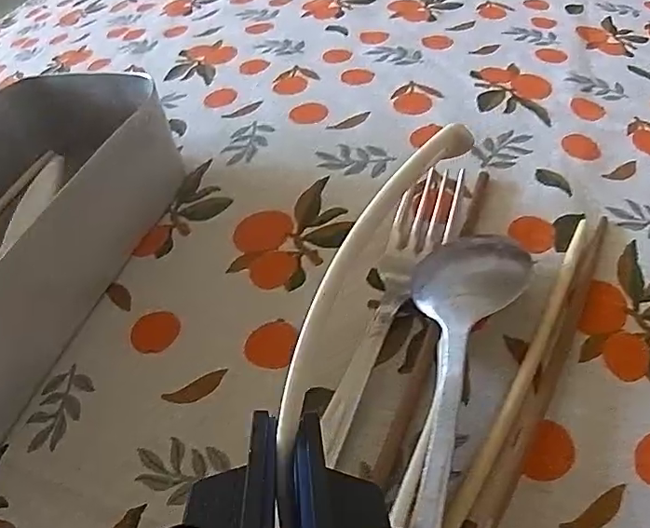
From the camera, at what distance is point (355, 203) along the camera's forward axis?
25.1 cm

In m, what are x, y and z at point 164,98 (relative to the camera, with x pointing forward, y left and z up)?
(0.344, 0.100, 0.106)

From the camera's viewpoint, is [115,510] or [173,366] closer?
[115,510]

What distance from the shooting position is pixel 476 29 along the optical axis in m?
0.36

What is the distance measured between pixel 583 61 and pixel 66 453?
1.136 ft

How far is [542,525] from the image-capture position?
0.15 m

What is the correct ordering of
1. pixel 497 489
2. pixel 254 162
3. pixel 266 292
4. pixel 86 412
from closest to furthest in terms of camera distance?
pixel 497 489
pixel 86 412
pixel 266 292
pixel 254 162

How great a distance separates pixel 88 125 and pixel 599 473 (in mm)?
294

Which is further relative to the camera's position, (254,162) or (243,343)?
(254,162)

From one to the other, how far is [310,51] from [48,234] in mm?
225

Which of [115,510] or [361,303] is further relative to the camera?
[361,303]

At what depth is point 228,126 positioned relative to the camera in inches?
12.11

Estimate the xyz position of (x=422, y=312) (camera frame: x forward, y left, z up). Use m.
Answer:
(0.206, -0.035, -0.017)

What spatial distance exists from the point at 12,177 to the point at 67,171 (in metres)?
0.04

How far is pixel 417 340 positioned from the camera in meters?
0.20

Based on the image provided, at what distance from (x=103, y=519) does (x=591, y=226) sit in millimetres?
219

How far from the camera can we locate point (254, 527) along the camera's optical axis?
0.271ft

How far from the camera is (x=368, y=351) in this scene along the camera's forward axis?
0.20 meters

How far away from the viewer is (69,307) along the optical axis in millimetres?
212

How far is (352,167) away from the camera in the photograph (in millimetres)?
268

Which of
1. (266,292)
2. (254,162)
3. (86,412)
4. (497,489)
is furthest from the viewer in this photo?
(254,162)

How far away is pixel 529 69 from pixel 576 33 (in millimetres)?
73

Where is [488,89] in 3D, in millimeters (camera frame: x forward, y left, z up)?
(301, -92, 97)
